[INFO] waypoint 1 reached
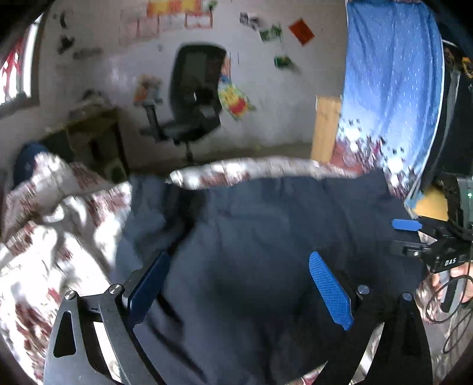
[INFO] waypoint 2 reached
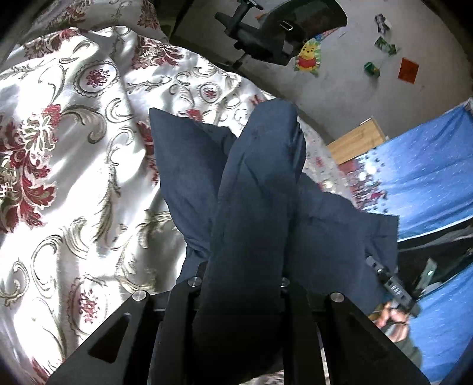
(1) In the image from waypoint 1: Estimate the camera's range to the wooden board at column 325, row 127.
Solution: 1.307 metres
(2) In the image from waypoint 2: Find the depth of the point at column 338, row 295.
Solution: 0.065 metres
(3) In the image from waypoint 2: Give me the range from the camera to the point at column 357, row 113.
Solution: 1.811 metres
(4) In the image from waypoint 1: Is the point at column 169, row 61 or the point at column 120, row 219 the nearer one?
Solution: the point at column 120, row 219
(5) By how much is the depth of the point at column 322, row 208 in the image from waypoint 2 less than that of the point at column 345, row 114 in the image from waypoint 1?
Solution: 0.706 metres
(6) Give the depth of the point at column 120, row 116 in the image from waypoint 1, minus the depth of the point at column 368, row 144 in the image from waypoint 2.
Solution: 0.248 metres
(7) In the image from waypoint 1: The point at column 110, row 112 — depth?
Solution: 1.127 metres
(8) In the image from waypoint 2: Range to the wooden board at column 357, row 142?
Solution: 1.234 metres
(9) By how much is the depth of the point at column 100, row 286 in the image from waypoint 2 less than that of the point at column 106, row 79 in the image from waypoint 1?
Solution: 0.952 metres
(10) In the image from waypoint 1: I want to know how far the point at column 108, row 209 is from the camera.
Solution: 0.404 metres
